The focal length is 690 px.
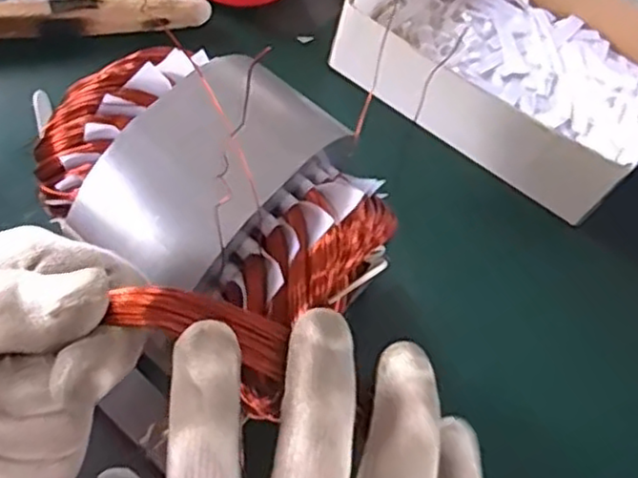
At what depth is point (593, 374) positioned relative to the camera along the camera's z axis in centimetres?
51.2

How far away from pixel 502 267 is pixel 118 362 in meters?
0.386

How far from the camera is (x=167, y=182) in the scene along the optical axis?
29.2cm

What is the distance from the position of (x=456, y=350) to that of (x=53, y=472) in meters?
0.321

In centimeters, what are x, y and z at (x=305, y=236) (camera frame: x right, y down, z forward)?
(-0.7, -0.2, 30.0)

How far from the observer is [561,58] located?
592 mm

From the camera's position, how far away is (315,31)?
62.2cm

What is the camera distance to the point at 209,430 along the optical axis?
20.6 cm

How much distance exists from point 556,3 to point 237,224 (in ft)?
1.491

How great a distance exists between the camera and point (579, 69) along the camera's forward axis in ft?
1.934

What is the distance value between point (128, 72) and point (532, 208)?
0.364m

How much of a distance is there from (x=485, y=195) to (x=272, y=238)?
307 millimetres

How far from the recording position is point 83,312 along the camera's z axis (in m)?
0.205

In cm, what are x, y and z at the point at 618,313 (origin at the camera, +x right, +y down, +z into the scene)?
(21.5, 5.0, 54.2)

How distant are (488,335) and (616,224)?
0.508ft

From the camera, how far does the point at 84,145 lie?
1.044ft

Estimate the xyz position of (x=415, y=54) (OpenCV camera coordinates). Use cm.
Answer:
(7.7, -15.1, 55.7)

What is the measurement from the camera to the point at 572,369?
0.511 metres
